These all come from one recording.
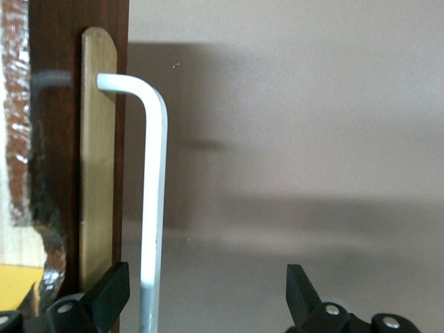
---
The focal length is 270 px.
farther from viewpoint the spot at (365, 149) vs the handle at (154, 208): the spot at (365, 149)
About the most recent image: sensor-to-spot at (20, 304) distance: 0.119 meters
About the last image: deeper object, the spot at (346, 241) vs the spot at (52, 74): the spot at (346, 241)
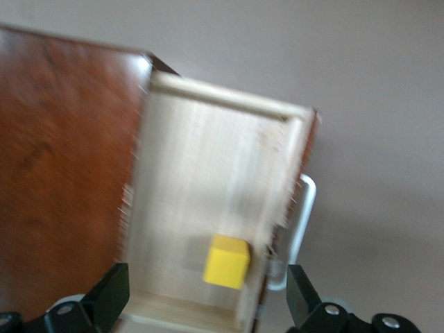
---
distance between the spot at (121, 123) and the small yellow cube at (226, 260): 0.211 meters
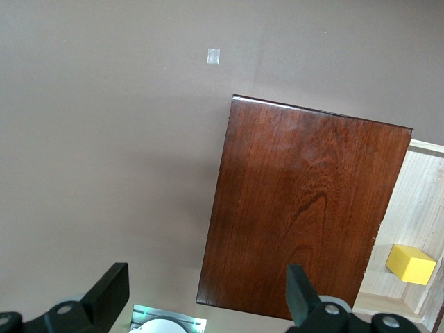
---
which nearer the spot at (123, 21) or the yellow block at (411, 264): the yellow block at (411, 264)
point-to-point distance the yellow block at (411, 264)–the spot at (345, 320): 0.483 meters
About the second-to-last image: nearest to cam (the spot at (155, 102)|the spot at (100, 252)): the spot at (100, 252)
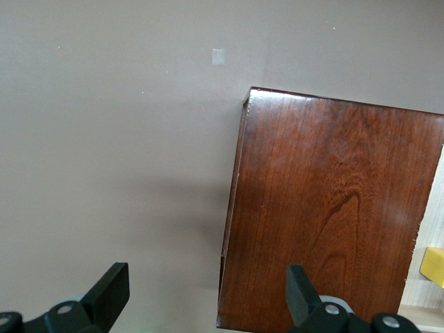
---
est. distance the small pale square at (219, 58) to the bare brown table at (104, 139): 0.286 meters
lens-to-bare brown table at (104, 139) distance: 0.555 meters
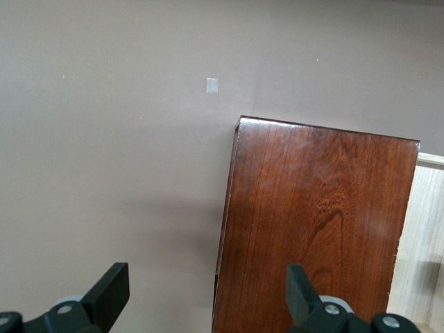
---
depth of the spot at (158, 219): 0.596 meters
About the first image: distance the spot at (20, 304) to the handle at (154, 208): 0.071 meters
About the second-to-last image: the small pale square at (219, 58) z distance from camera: 0.526 meters
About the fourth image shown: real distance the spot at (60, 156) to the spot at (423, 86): 0.759 meters
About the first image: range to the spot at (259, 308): 0.279 meters
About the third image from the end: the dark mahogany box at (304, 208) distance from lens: 0.402 meters
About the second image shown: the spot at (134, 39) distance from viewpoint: 0.475 meters
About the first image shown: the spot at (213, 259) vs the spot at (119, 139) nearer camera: the spot at (119, 139)
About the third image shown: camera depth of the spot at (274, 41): 0.545 meters
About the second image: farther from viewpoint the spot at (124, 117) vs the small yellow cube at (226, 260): the small yellow cube at (226, 260)
